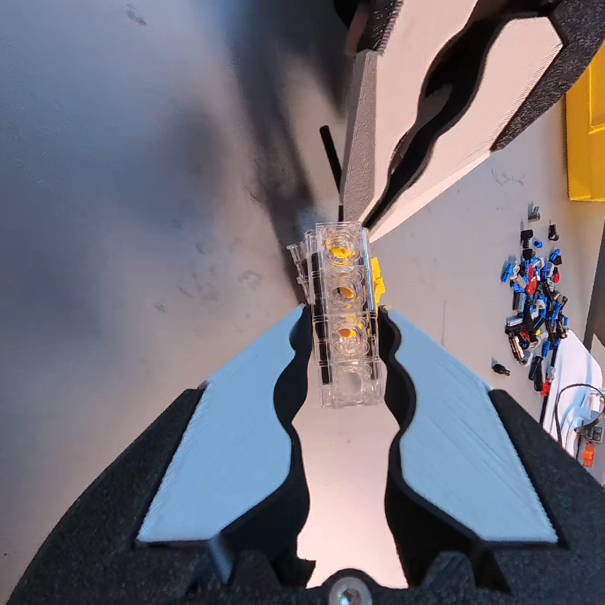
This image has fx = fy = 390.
What's the camera's distance to pixel (x=33, y=154)? Give it in centimetres. Leave out the unit.
14
Which is closest to the camera between pixel (x=182, y=386) and pixel (x=337, y=186)?
pixel (x=182, y=386)
the depth at pixel (x=146, y=376)? Give it in centimetres. Leave out the unit.
15
distance camera pixel (x=341, y=566)
Give it in centimetres. Leave out the unit.
19
Looking at this photo, what's the depth of pixel (x=97, y=86)? Give it in centimetres. Leave out the unit.
15
How far back from the lens is pixel (x=16, y=37)? Give it in centimetres. Leave out the unit.
14
